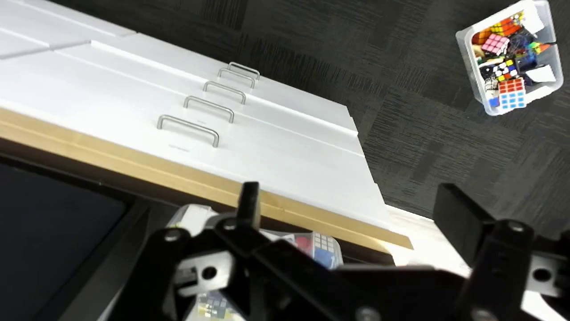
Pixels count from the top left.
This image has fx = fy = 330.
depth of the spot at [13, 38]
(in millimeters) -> 750mm.
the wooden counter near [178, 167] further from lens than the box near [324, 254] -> Yes.
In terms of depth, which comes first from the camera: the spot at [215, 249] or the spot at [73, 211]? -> The spot at [215, 249].
